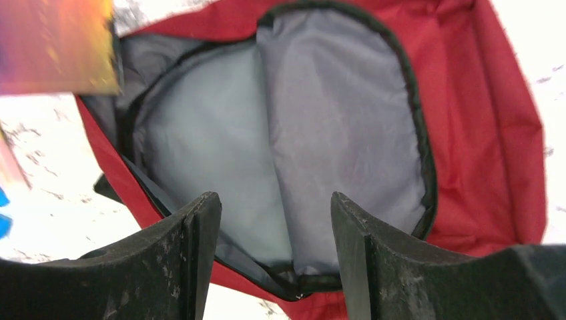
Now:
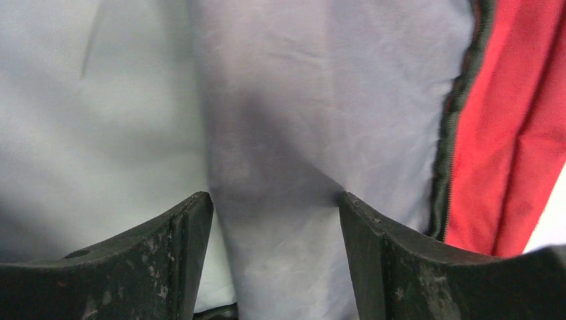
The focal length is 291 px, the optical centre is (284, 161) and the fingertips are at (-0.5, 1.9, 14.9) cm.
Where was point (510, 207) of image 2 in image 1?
[513, 185]
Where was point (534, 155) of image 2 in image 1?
[516, 141]
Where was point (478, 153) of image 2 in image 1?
[473, 150]
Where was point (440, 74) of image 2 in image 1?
[394, 87]
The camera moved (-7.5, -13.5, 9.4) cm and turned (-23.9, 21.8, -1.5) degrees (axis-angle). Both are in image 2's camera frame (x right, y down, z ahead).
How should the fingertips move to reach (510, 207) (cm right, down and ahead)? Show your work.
In image 1: (513, 185)
Lens distortion: small
Corrected for the turn = (513, 185) rotated by (23.9, -21.8, 1.5) degrees = (376, 70)
Shift in y = 70 - 207 = -137 px
Pixels from centre = 70 - 161 = -91 px
Depth = (focal length * move down - pixels from centre * move ahead) / shift = (291 * (-13.5) - (-91) * 9.4) / (-137) = (-3928.5 - (-855.4)) / (-137) = -3073.1 / (-137) = 22.4 cm
Right of the camera: about 17.6 cm
Down from the camera: about 3.6 cm
Offset = (right, down, depth) - fingertips = (17.6, 3.6, 22.4) - (-0.5, 1.9, 14.9) = (18.1, 1.7, 7.5) cm
Between the fingers? no
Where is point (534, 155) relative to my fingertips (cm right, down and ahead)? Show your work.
In image 1: (516, 141)
Lens distortion: small
Corrected for the turn = (516, 141) rotated by (23.9, -21.8, 1.5) degrees = (387, 29)
Shift in x = 387 - 534 = -147 px
Pixels from centre = 387 - 284 = 103 px
Depth = (focal length * move right - pixels from centre * move ahead) / shift = (291 * (-7.5) - 103 * 9.4) / (-147) = (-2182.5 - 968.2) / (-147) = -3150.7 / (-147) = 21.4 cm
Right of the camera: about 18.7 cm
Down from the camera: about -0.5 cm
Offset = (right, down, depth) - fingertips = (18.7, -0.5, 21.4) - (-0.5, 1.9, 14.9) = (19.2, -2.4, 6.5) cm
Between the fingers? no
